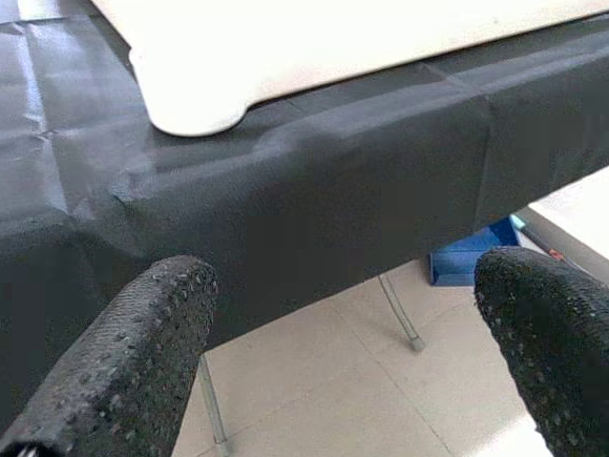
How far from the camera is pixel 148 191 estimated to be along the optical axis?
0.208 m

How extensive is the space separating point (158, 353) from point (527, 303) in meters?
0.067

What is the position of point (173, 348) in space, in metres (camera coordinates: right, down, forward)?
(-0.023, 0.021, 0.075)

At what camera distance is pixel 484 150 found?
0.290 m

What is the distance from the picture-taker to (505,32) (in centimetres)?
34.3

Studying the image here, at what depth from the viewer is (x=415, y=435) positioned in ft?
2.635

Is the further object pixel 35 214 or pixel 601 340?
pixel 35 214

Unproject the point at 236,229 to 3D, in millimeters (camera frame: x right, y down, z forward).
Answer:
(-36, 1, 229)

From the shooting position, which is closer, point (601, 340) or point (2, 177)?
point (601, 340)

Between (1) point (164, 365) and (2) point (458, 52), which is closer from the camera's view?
(1) point (164, 365)

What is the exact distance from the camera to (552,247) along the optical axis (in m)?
1.165

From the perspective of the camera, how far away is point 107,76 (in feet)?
0.975

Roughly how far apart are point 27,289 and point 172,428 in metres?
0.156

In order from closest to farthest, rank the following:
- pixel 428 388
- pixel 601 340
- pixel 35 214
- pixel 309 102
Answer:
1. pixel 601 340
2. pixel 35 214
3. pixel 309 102
4. pixel 428 388

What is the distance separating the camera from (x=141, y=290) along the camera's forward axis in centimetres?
7.7

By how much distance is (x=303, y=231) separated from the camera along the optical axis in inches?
9.90

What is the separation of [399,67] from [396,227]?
0.116 m

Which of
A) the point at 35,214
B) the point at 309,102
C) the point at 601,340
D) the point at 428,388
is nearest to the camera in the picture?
the point at 601,340

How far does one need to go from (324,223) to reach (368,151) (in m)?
0.049

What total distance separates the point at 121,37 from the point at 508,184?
1.082 ft

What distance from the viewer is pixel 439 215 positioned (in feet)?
0.995

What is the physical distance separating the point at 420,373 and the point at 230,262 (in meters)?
0.767

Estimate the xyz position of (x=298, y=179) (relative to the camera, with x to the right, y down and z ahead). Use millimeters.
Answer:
(-3, -27, 234)
